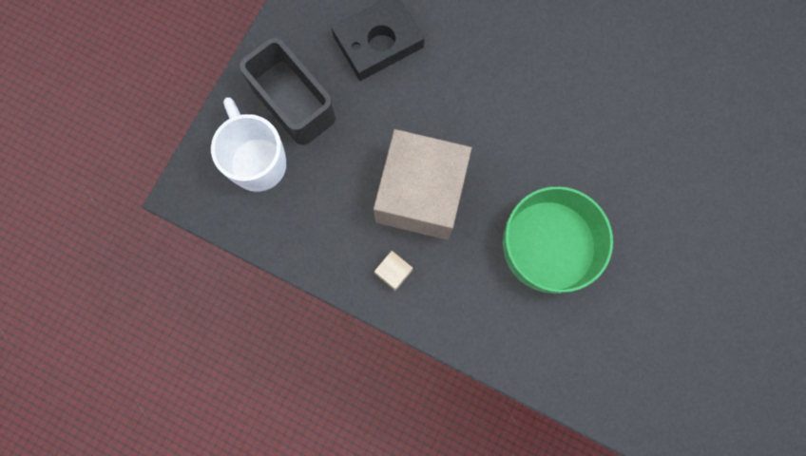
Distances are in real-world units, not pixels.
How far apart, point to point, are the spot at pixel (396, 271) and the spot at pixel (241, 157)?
9.1 in
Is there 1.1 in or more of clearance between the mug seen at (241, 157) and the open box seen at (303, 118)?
nope
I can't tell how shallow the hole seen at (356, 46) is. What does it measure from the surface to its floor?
0.2 in
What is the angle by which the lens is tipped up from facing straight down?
11 degrees
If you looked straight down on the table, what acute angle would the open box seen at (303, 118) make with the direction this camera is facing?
41 degrees
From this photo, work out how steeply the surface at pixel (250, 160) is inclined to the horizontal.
0 degrees
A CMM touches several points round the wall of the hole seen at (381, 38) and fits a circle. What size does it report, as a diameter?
1.3 in
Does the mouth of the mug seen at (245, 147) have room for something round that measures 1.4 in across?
yep
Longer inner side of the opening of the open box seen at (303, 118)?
3.8 in
